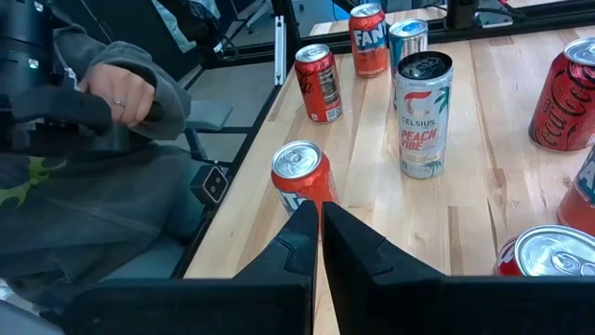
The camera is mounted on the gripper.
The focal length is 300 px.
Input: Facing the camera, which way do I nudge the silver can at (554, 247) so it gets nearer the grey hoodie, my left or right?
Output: right
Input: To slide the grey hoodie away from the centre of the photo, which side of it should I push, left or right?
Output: right
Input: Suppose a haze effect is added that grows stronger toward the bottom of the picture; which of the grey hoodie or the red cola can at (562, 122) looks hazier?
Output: the grey hoodie
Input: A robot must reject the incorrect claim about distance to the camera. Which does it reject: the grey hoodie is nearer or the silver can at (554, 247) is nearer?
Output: the grey hoodie is nearer
